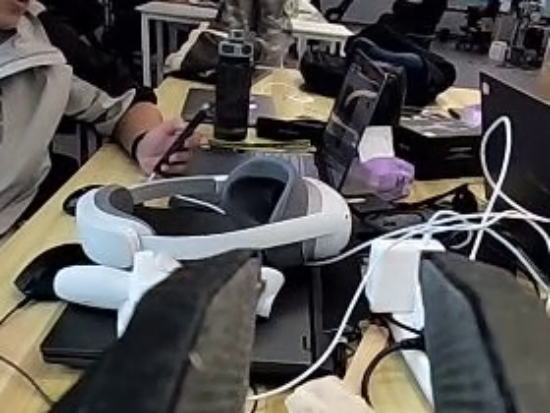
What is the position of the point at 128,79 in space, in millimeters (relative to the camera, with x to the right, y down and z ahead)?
(-271, -236, 1185)

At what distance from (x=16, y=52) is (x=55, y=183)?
227 mm

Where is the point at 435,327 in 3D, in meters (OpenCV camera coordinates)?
(0.024, 0.018, 0.086)

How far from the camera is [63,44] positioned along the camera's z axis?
1085 mm

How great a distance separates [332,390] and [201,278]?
0.12 meters

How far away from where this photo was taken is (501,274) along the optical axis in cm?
7.9

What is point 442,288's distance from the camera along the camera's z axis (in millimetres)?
84

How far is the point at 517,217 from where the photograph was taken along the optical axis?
63.5cm

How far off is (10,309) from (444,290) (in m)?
0.65

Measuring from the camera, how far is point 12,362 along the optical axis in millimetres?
569

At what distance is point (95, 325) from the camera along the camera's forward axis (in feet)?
1.91

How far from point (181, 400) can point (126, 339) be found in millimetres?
12

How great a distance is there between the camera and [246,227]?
2.247ft

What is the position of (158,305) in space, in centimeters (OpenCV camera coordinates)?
(-1.5, 1.3, 7.7)

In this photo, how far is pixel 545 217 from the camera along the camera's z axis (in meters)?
0.67

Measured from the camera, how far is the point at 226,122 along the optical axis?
1260 mm
